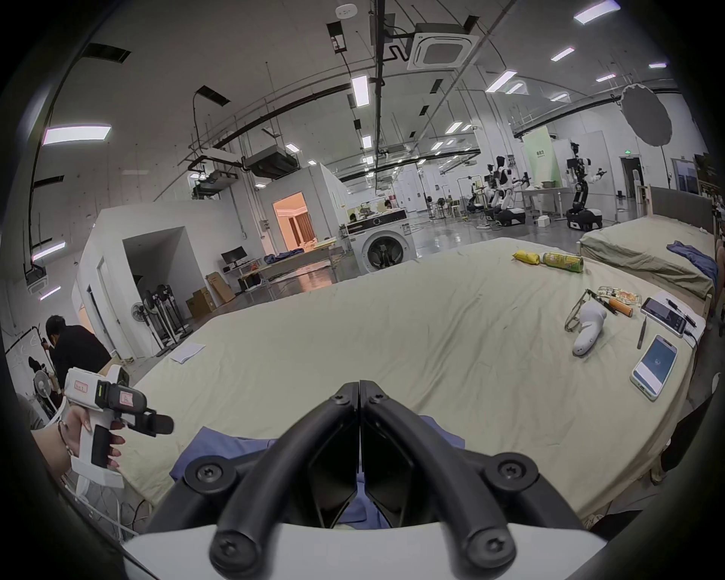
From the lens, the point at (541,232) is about 2.788 m away.
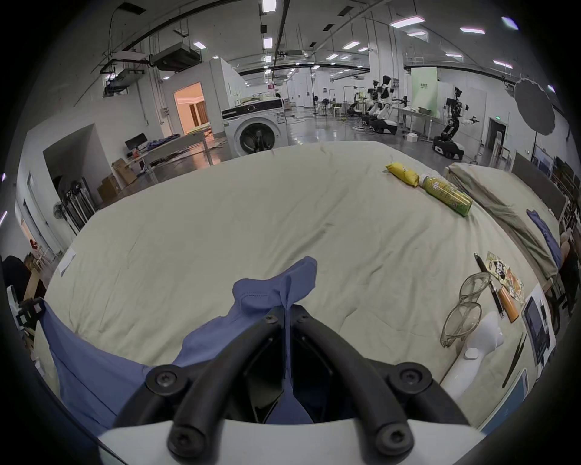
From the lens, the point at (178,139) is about 1.196 m away.
